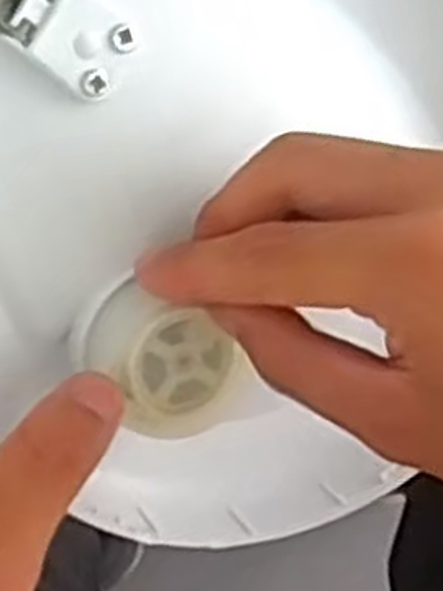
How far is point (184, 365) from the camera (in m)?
0.29
